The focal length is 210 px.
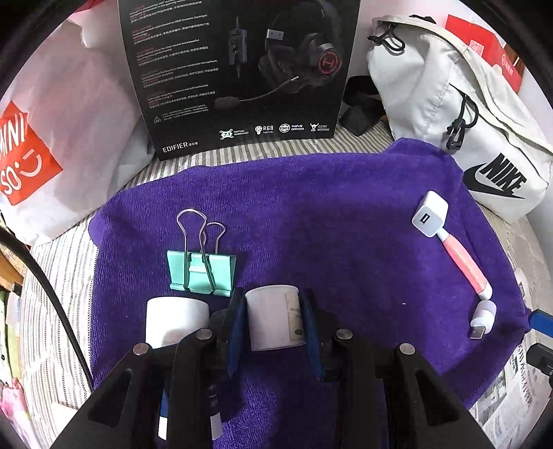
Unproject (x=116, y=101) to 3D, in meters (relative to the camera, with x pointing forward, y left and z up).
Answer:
(0.119, 0.140, 0.124)

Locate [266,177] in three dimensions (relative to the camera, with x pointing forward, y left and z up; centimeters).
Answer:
(15.0, 0.4, 4.5)

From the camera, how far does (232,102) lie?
0.17 meters

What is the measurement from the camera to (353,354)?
65mm

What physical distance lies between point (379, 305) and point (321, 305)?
0.04m

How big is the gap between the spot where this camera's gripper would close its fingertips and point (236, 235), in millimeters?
50

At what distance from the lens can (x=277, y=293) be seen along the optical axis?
0.10 metres

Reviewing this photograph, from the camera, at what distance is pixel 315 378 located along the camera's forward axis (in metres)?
0.10

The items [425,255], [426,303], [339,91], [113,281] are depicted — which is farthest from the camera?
[339,91]

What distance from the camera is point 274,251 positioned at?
0.14 metres

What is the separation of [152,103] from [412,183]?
262mm

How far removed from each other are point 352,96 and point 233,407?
0.37 metres

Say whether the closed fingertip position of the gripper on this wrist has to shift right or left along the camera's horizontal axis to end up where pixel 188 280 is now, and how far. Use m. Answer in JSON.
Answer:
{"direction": "left", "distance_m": 0.052}

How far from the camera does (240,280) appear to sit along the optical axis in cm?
13.3

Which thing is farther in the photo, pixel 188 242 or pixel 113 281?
pixel 188 242

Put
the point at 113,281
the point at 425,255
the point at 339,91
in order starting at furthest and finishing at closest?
the point at 339,91 → the point at 425,255 → the point at 113,281

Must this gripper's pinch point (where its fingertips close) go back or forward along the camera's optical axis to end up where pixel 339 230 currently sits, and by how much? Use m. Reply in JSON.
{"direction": "forward", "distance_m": 0.024}

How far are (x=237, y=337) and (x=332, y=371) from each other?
4.3 cm

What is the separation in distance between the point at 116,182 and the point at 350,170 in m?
0.23

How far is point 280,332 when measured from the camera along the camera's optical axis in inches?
3.68

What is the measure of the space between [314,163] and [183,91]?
13.7 centimetres

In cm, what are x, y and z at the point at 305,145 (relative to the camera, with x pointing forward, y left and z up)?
(22.2, -3.6, 10.7)

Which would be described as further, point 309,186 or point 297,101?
point 297,101

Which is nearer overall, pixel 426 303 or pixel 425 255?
pixel 426 303

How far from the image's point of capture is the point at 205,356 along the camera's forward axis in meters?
0.07

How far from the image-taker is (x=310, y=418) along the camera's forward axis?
88 mm

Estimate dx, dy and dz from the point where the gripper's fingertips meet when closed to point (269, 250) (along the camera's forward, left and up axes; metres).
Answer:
(0.014, 0.002, 0.028)
